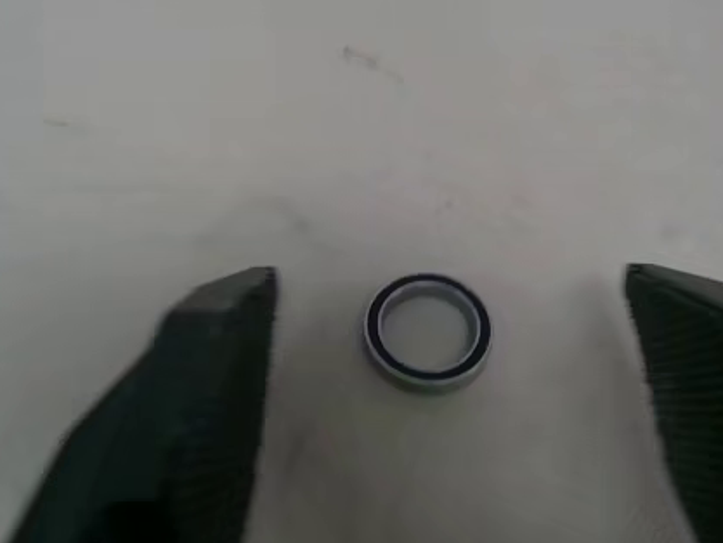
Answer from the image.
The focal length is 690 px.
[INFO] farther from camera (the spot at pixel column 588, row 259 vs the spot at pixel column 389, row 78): The spot at pixel column 389, row 78
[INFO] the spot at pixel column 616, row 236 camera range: 5 inches
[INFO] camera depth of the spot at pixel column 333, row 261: 5 inches
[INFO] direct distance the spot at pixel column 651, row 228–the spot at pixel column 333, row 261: 2 inches
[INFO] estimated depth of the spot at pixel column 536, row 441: 4 inches
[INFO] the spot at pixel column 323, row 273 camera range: 5 inches
